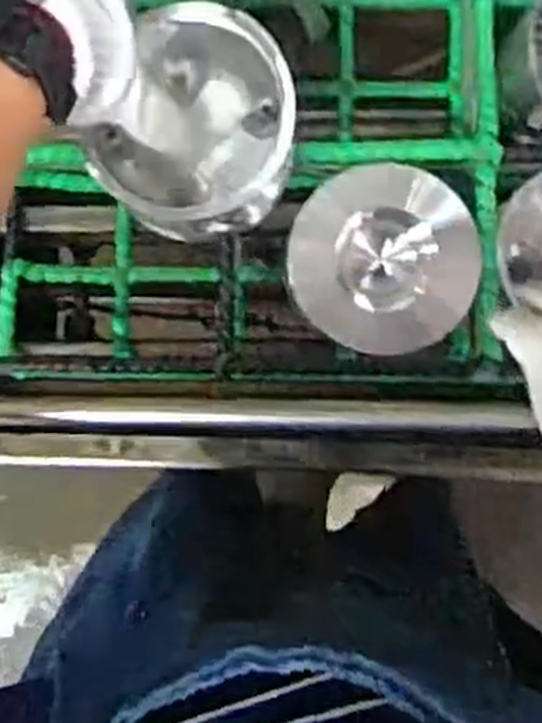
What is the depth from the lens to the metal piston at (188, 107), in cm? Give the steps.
Edges: (188, 1), (188, 242)
Real size across the view ≈ 12.9 cm
Size in pixels = 242 - 1 = 241 px
Focal length ≈ 1010 px
Distance = focal length × real size / size in pixels = 1010 × 12.9 / 241 = 54.1 cm
